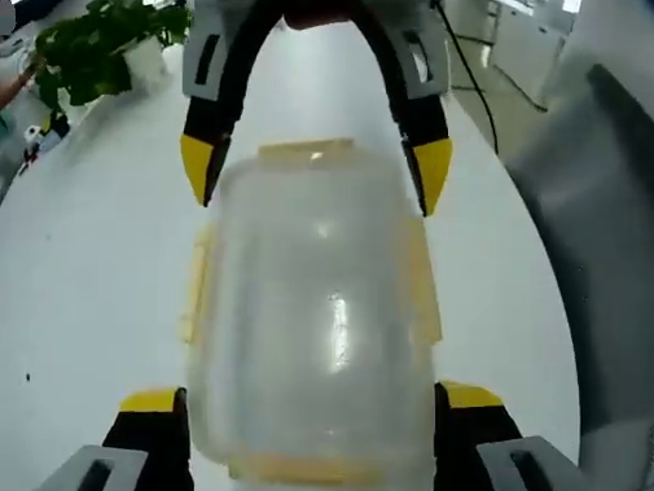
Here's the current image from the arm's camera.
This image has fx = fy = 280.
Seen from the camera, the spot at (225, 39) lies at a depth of 4 inches.
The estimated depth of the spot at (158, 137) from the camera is 12 inches.
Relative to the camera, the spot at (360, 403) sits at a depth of 6 inches.
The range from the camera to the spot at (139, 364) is 7 inches.
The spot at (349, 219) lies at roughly 8 inches from the camera.
